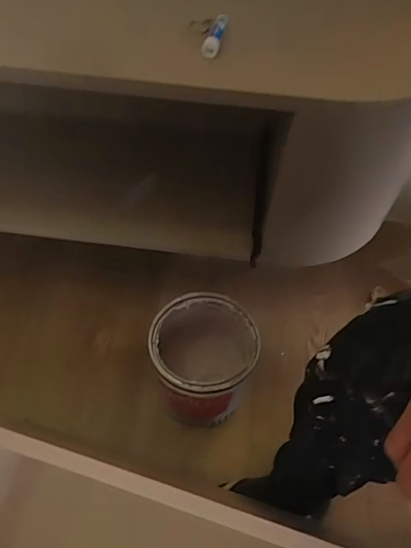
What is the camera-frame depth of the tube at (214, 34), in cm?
50.2
